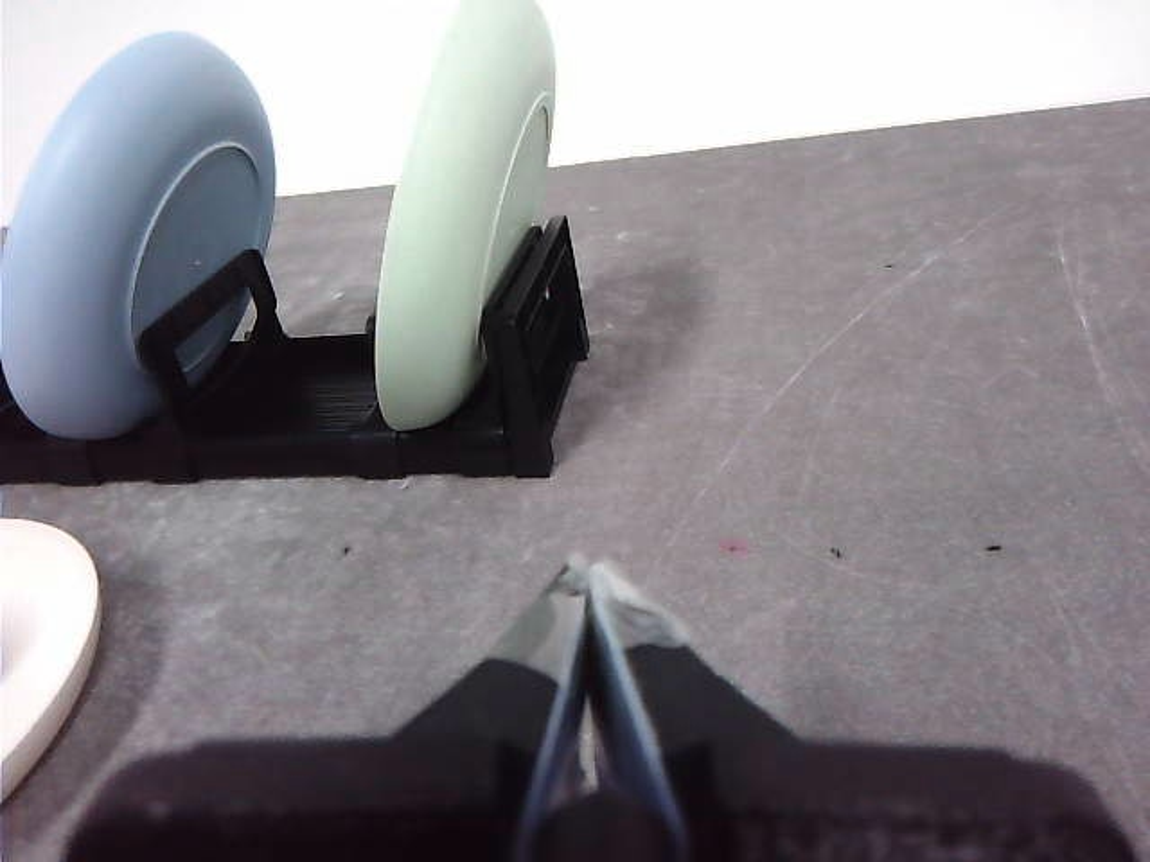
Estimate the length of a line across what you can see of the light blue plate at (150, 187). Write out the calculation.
Physical size ≈ 17.9 cm
Edges: (17, 400), (238, 69)
Apparent size = √((238 − 17)² + (400 − 69)²) = 398 px
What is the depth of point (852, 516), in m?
0.311
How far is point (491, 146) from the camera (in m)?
0.284
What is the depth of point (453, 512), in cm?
35.0
